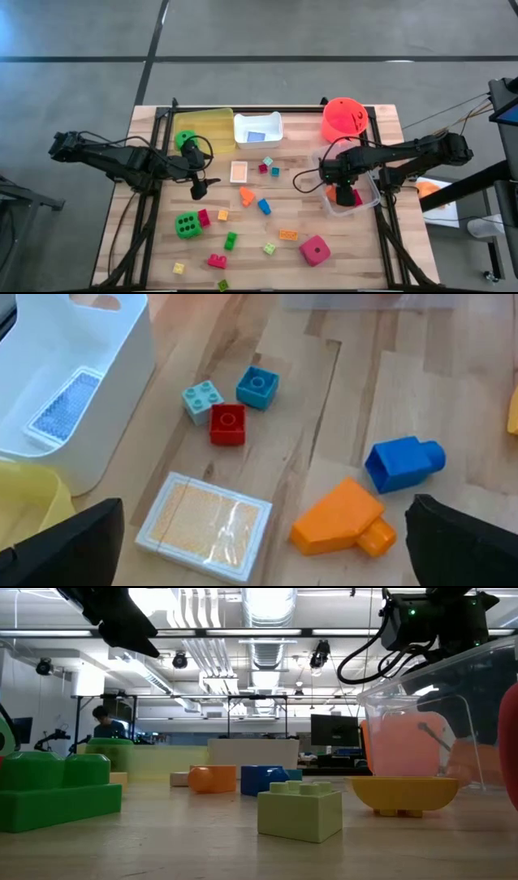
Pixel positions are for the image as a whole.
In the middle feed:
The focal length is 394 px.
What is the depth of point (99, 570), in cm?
9.1
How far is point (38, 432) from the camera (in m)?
0.355
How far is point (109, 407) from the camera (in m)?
0.332
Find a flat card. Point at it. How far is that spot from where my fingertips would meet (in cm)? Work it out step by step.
Where the fingertips would meet: pixel (263, 513), depth: about 11.0 cm
Flat card: pixel (202, 530), depth: about 30.3 cm
Forward = object depth - fingertip depth = 30.3 - 11.0 = 19.3 cm
Right of the fingertips: about -2.9 cm
Down from the fingertips: about 4.6 cm
Distance = sqrt(forward^2 + right^2 + down^2) = sqrt(19.3^2 + (-2.9)^2 + 4.6^2) = 20.1 cm
